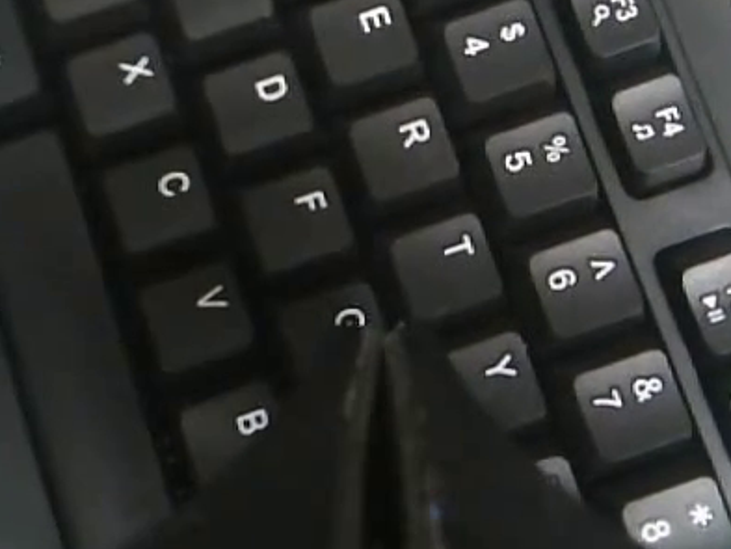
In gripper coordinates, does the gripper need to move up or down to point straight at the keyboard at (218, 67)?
up

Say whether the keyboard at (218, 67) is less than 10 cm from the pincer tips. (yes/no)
yes

